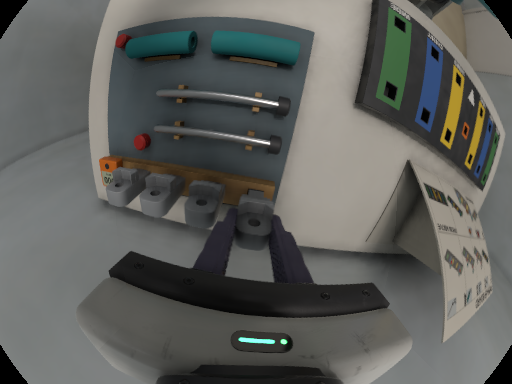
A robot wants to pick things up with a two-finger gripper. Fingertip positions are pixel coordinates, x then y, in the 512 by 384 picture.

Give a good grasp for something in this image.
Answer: [[251, 67], [259, 32]]

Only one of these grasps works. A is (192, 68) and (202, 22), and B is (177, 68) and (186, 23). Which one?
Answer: B

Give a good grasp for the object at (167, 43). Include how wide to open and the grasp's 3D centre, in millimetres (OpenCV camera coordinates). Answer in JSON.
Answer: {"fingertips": [[160, 63], [166, 31]], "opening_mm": 51, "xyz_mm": [-127, -198, 165]}

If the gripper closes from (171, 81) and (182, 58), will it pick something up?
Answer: No

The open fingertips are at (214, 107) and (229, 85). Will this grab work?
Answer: Yes

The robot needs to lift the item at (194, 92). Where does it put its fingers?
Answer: [[218, 108], [222, 83]]

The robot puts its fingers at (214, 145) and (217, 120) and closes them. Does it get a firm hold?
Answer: Yes

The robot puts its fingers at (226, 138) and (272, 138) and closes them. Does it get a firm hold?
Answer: No

